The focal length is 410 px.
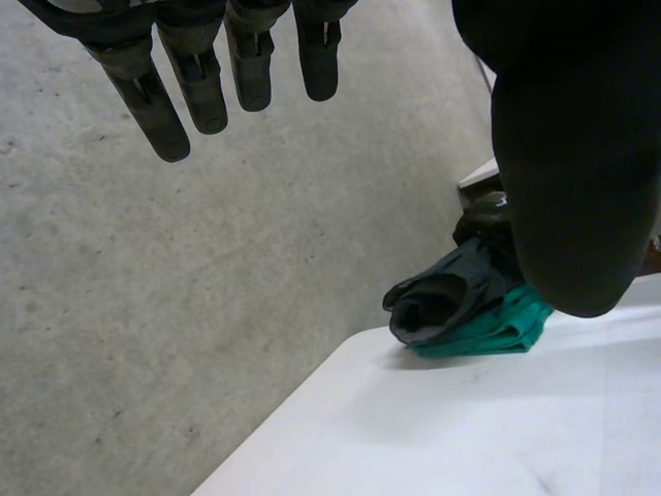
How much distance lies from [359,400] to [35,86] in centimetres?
69.4

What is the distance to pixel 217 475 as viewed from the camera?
631 millimetres

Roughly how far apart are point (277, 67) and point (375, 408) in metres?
0.86

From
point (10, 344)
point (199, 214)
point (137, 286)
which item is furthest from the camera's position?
point (199, 214)

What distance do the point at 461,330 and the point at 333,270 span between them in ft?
1.41

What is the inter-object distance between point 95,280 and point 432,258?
41.33 inches

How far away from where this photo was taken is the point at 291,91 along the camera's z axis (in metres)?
1.06

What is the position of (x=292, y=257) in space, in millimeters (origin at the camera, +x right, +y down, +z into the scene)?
(-86, 14, 908)

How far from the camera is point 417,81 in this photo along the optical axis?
1.70 m

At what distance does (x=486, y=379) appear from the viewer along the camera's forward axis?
21.02 inches

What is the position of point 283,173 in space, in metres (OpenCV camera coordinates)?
(-0.113, -0.185, 0.958)

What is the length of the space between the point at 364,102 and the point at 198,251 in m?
0.83

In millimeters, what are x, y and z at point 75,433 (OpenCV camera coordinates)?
(-339, 241, 532)

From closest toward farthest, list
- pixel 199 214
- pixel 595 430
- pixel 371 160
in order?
pixel 595 430
pixel 199 214
pixel 371 160

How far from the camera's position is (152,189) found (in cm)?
70.6

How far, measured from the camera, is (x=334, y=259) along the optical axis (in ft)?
3.32

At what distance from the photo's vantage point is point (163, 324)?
2.153ft

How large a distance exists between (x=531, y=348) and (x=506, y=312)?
60mm

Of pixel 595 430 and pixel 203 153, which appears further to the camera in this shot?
pixel 203 153

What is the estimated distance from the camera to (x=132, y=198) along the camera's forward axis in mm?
675

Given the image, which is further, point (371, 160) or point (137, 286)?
point (371, 160)

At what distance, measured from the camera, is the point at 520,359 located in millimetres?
545

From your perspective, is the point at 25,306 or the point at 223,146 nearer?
the point at 25,306
